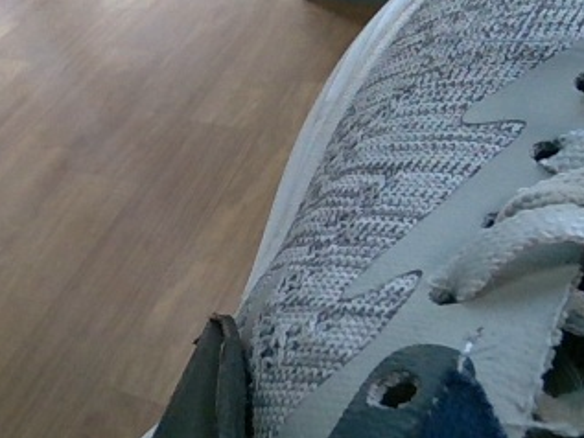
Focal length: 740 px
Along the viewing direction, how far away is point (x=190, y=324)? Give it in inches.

29.5 inches.

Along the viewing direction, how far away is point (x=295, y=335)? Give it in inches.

3.3 inches.

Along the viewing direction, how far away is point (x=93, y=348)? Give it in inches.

29.0 inches.

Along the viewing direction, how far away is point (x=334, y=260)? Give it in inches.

3.6 inches.

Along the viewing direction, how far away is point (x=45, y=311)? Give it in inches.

30.4 inches.

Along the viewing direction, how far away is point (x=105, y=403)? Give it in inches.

27.2 inches.

